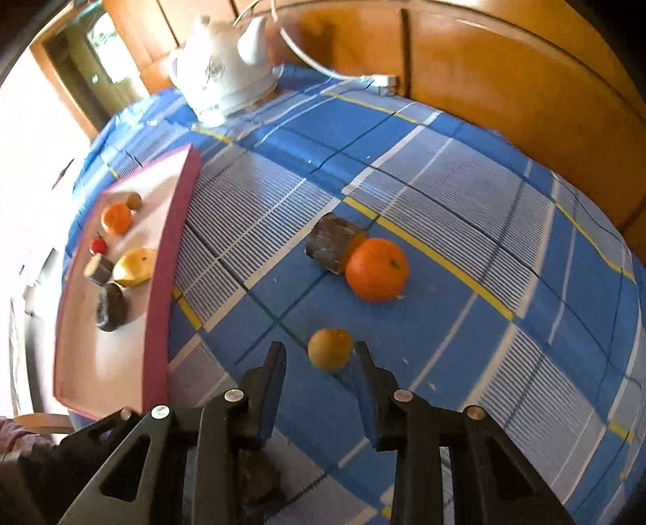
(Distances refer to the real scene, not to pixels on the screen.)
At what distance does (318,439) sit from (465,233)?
0.595 feet

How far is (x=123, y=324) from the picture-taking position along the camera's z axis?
0.179m

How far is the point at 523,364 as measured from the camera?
0.121 m

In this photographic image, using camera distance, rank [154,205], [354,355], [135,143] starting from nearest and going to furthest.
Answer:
[354,355], [154,205], [135,143]

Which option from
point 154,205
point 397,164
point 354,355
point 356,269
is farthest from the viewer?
point 154,205

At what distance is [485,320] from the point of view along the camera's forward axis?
14.0cm

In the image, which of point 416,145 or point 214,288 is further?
point 416,145

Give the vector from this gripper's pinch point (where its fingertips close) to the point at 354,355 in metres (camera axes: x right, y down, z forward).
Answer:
(0.015, -0.004, -0.023)

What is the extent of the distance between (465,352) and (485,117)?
0.305m

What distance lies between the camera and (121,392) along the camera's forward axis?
0.497 feet

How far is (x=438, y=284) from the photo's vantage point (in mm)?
157

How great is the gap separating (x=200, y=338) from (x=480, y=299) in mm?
204

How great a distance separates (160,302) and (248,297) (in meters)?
0.073

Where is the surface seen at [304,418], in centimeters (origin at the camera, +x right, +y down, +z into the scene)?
(-0.8, 8.4, 13.6)

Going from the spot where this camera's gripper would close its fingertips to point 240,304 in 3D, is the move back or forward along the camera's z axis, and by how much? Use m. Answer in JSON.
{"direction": "forward", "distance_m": 0.045}

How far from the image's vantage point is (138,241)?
0.221 metres

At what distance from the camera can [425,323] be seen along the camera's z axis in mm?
149

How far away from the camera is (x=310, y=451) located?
0.126m

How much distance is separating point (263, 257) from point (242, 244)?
2.4 centimetres

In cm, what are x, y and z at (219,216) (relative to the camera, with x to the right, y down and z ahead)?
(-9.1, -6.1, 21.3)

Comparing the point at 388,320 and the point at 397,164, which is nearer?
the point at 388,320

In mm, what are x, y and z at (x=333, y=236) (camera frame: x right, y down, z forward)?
(9, -28, 149)

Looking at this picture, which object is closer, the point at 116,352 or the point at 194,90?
the point at 116,352

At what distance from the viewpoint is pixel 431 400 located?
0.421 feet

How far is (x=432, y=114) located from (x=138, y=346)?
0.405 meters

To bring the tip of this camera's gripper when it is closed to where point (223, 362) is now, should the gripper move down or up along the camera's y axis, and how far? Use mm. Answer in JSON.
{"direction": "down", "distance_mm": 19}

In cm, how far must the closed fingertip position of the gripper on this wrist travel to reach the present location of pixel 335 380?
3.0
